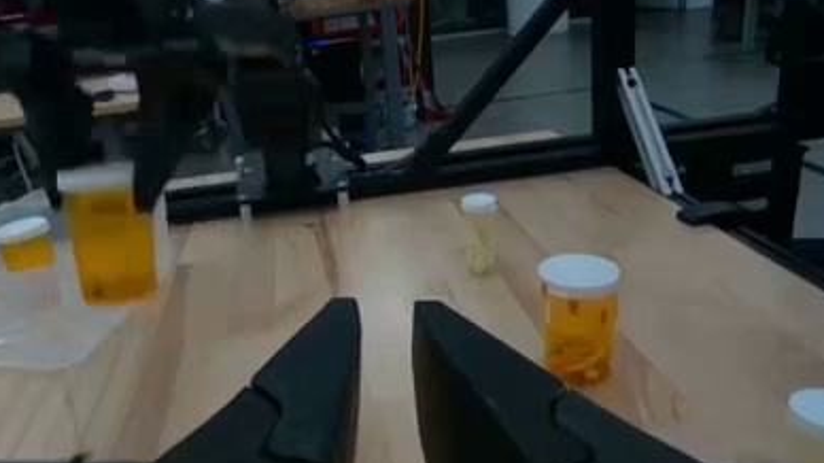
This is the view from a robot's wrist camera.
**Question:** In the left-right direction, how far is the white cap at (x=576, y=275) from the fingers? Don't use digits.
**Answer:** Right: thirteen centimetres.

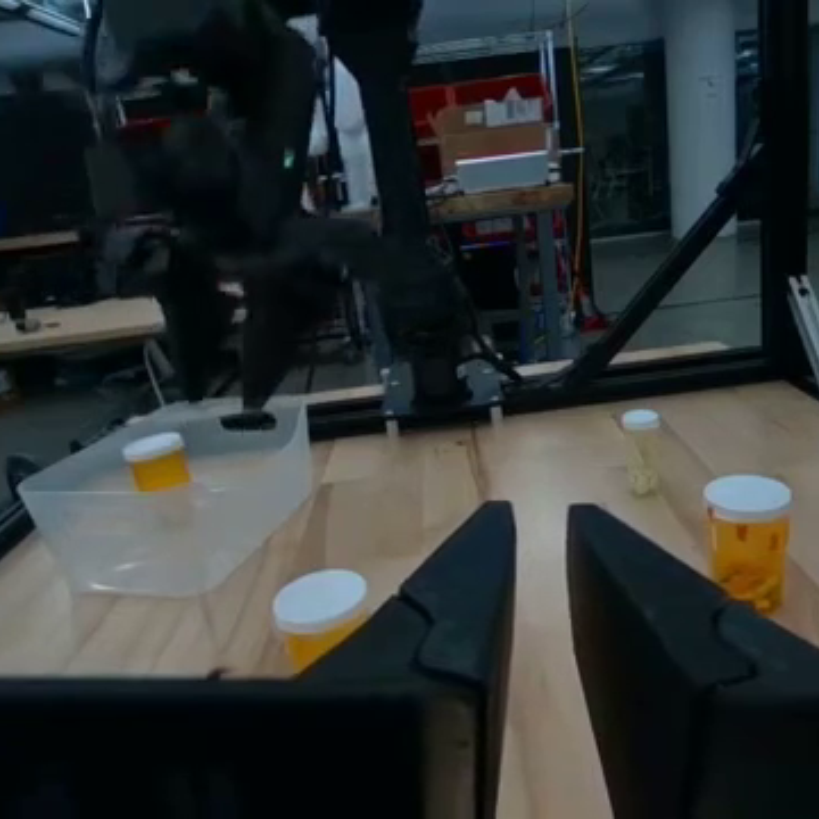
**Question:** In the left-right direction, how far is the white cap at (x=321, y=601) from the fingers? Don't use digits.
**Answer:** Left: nine centimetres.

